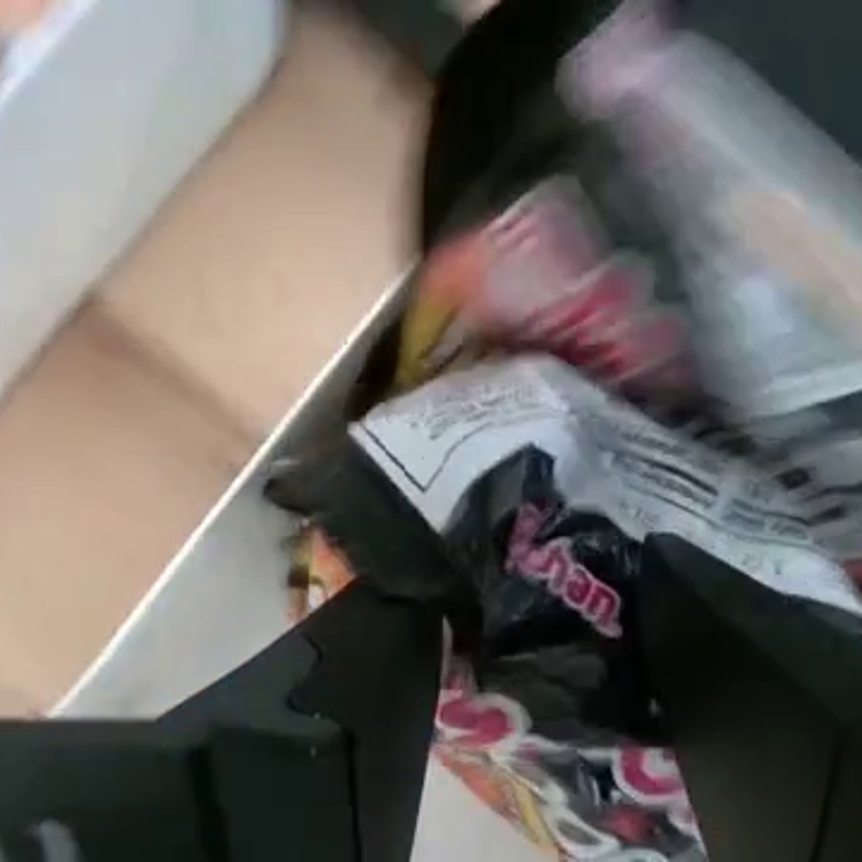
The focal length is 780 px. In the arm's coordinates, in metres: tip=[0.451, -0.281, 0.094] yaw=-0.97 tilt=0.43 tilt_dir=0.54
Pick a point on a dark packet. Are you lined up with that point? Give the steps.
Dark packet: pixel (549, 587)
Spot straight below the gripper: (544, 569)
Error right in the picture ~ -0.002 m
Error up in the picture ~ 0.000 m
Picture right, in the arm's axes = (cos(yaw), sin(yaw)) = (cos(-0.97), sin(-0.97)) = (0.565, -0.825)
Picture up, in the arm's axes = (-sin(yaw), cos(yaw)) = (0.825, 0.565)
Move = error right * picture right + error up * picture up = -0.002 * (0.565, -0.825) + 0.000 * (0.825, 0.565) = (-0.001, 0.002) m
Goal = tip + move = (0.451, -0.281) + (-0.001, 0.002) = (0.450, -0.279) m
Length of the move = sqrt((-0.001)**2 + 0.002**2) = 0.002 m
Lined up (within 0.02 m)? 0.002 < 0.02, so yes
